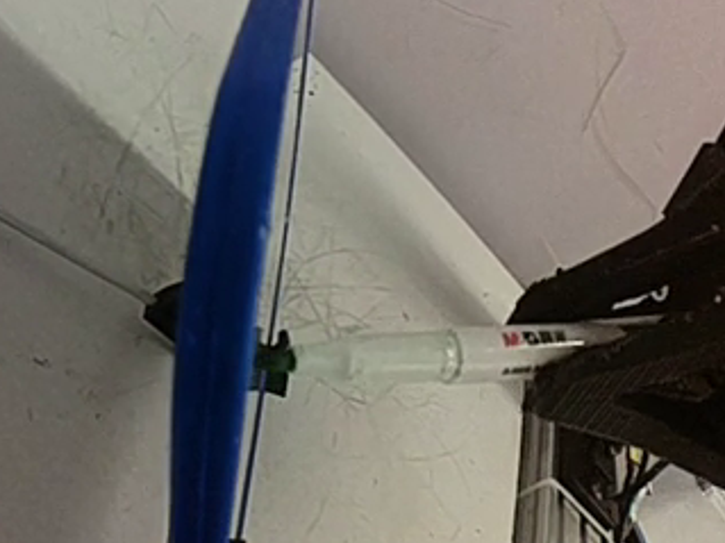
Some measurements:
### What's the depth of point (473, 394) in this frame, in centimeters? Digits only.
53.5

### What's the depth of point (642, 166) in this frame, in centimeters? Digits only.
70.2

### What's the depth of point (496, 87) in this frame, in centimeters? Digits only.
69.3

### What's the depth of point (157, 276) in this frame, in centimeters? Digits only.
35.3

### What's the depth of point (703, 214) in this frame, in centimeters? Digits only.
15.7

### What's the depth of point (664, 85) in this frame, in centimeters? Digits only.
66.6

